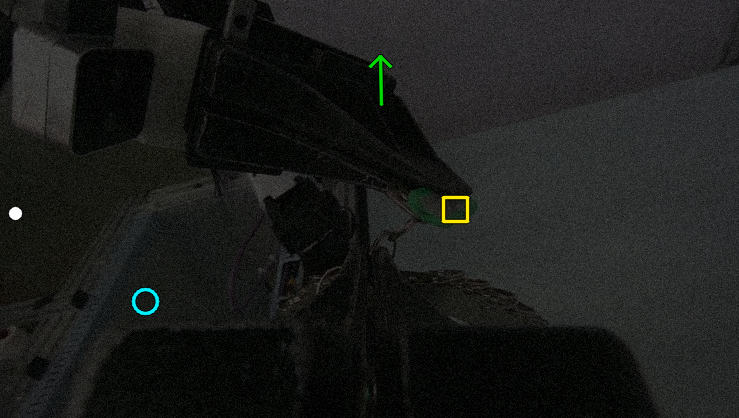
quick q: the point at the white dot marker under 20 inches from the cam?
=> nope
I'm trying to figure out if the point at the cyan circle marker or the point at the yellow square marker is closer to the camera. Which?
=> the point at the yellow square marker
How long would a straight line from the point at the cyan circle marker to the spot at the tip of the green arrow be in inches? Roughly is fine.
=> 23 inches
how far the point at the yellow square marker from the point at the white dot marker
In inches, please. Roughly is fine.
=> 62 inches
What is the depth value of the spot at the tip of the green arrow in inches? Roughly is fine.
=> 27 inches
